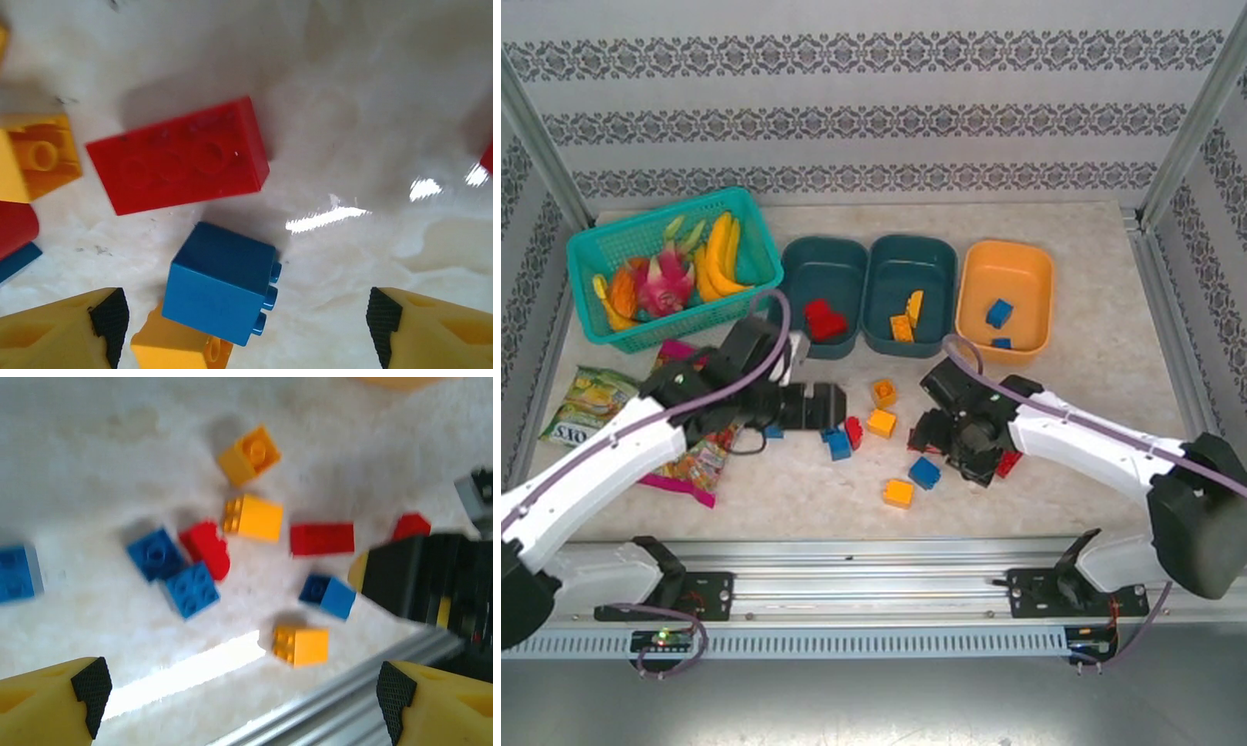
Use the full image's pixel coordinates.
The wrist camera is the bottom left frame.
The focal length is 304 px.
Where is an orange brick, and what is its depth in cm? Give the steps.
Pixel: (300, 645)
Opposite edges: (273, 646), (328, 646)
Size in pixels = 328 - 273 = 55 px
Real size ≈ 5.1 cm
Depth = focal length × real size / size in pixels = 304 × 5.1 / 55 = 28.2 cm
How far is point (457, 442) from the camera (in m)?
0.424
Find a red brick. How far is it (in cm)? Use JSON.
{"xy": [322, 538], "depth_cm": 29.1}
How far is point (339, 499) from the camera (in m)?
0.328
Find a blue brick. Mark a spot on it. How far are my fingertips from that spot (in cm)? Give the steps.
Where the fingertips would meet: at (244, 674), depth ≈ 9.4 cm
Blue brick: at (191, 590), depth ≈ 21.8 cm
Forward = object depth - fingertip depth = 21.8 - 9.4 = 12.4 cm
Right of the fingertips ≈ -3.7 cm
Down from the fingertips ≈ -1.5 cm
Distance = √(forward² + right² + down²) = √(12.4² + (-3.7)² + (-1.5)²) = 13.0 cm
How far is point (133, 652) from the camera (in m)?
0.237
